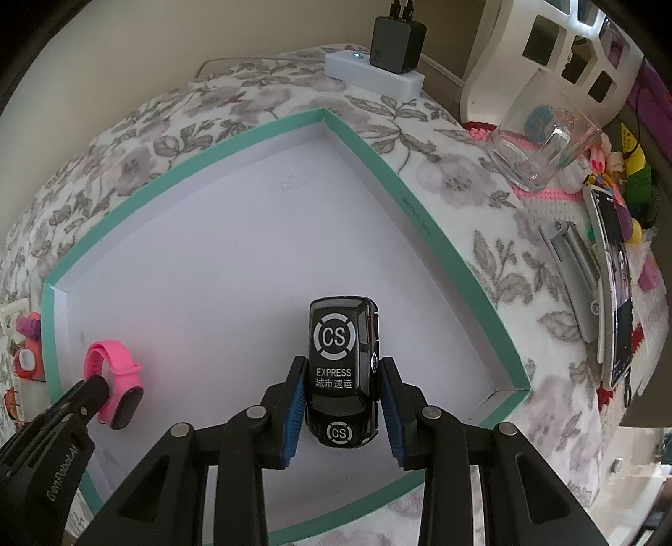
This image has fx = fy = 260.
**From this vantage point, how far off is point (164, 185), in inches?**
5.7

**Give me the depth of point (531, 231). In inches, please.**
6.5

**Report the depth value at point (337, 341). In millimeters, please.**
103

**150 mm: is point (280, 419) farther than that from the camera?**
No.

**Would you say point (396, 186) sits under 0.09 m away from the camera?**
No.

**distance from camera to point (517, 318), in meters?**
0.143

